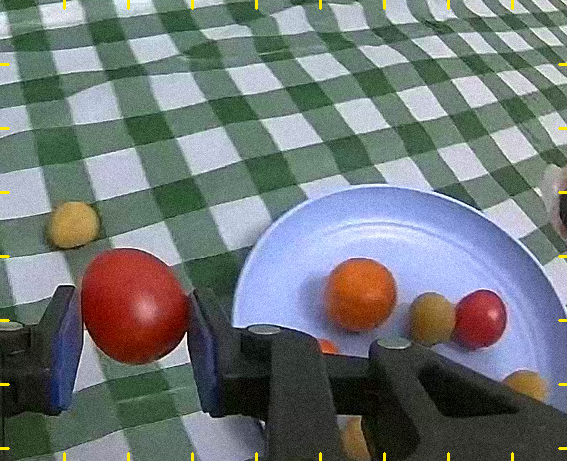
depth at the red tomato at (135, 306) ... 0.14 meters
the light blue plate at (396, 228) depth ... 0.37 meters
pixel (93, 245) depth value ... 0.33 meters
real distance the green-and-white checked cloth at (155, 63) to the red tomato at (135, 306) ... 0.32 meters
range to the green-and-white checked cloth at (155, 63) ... 0.42 meters
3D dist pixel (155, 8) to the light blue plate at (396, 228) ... 0.27 meters
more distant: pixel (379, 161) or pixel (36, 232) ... Pixel (379, 161)
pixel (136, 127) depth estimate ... 0.38 meters
